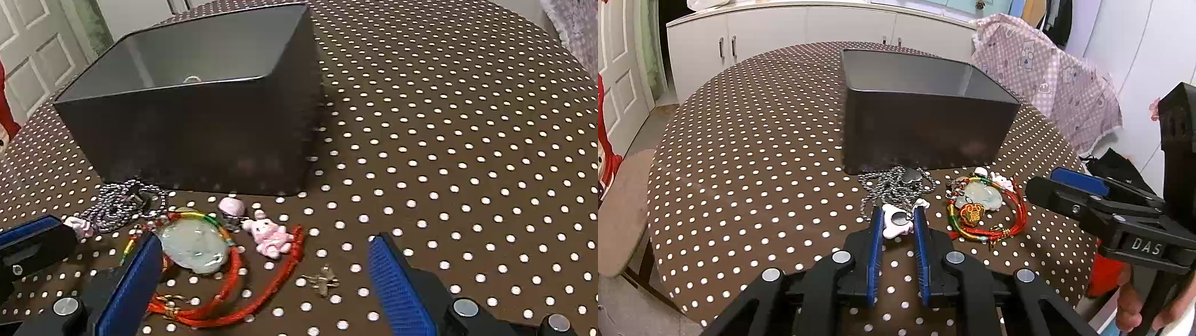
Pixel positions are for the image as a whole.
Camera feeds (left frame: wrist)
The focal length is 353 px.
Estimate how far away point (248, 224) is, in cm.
16.1
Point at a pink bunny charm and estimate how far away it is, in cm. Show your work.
Pixel: (271, 235)
Edges: (259, 218), (282, 255)
Span in pixels = √((282 − 259)² + (255 − 218)²) = 44 px
Physical span ≈ 2.0 cm
Depth = focal length × physical span / span in pixels = 353 × 2.0 / 44 = 16.0 cm
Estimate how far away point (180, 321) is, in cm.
13.2
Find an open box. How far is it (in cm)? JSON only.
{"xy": [202, 124], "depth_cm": 15.8}
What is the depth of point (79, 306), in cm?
7.0
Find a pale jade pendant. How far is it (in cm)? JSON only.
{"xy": [194, 247], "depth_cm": 15.6}
